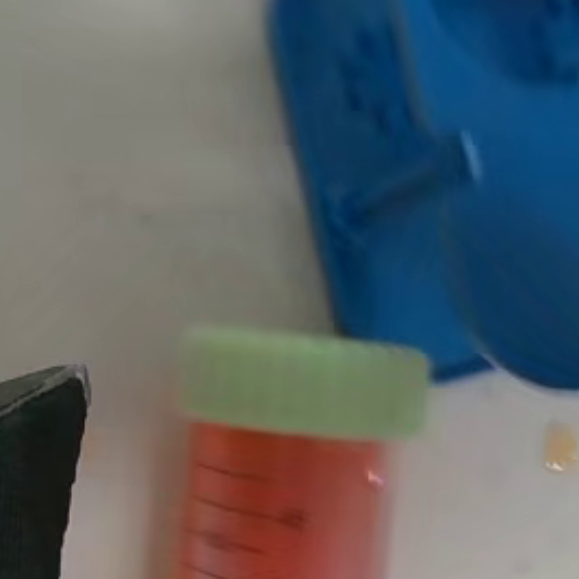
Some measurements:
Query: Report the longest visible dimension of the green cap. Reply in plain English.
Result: Looks like 3.5 cm.
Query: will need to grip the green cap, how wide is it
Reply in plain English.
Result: Somewhere near 1.3 cm.
